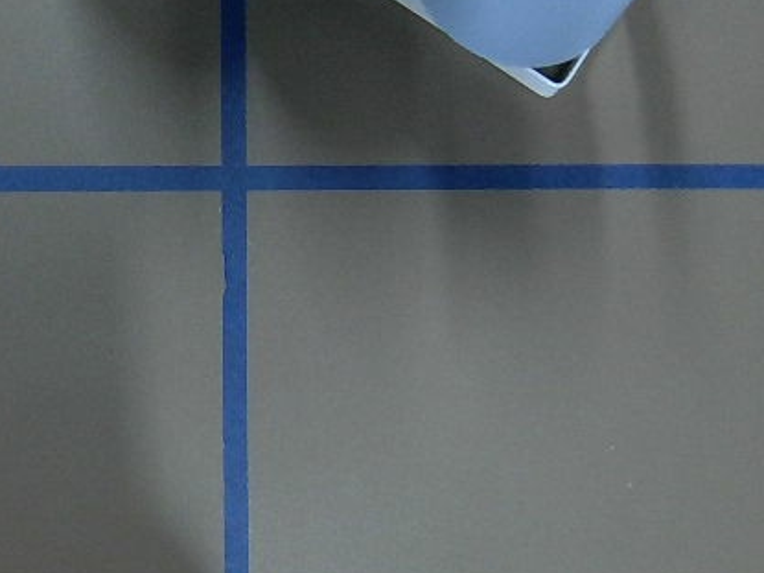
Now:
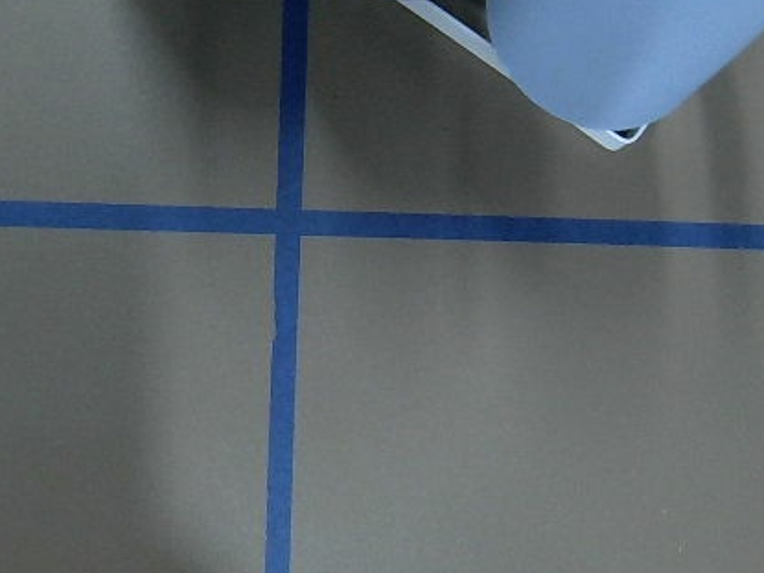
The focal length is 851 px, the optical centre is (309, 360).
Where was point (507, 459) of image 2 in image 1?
[456, 402]
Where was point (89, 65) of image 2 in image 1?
[34, 32]
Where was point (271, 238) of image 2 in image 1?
[218, 194]
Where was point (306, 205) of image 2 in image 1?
[250, 160]
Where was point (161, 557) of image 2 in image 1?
[122, 509]
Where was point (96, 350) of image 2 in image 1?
[51, 310]
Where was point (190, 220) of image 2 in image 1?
[138, 179]
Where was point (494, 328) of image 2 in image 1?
[439, 275]
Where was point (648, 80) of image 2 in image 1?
[558, 10]
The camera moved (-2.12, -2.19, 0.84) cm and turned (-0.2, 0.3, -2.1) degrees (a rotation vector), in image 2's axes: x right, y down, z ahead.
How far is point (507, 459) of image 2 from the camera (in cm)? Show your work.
Same point in image 1: (456, 402)
Lens distortion: small
With the camera's turn undone = (456, 402) rotated by (0.2, -0.3, 2.1) degrees = (450, 404)
Disparity in x = 450 - 507 = -57 px
Pixels from centre = 450 - 309 = 141 px
Depth = (focal length · move right - pixels from centre · move ahead) / disparity = (851 · (-2.12) - 141 · 0.84) / (-57) = (-1804.12 - 118.44) / (-57) = -1922.56 / (-57) = 33.7 cm
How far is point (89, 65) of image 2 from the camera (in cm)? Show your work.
Same point in image 1: (34, 32)
Lens distortion: small
With the camera's turn undone = (34, 32) rotated by (0.2, -0.3, 2.1) degrees = (41, 18)
Disparity in x = 41 - 89 = -48 px
Pixels from centre = 41 - 309 = -268 px
Depth = (focal length · move right - pixels from centre · move ahead) / disparity = (851 · (-2.12) - (-268) · 0.84) / (-48) = (-1804.12 - (-225.12)) / (-48) = -1579 / (-48) = 32.9 cm
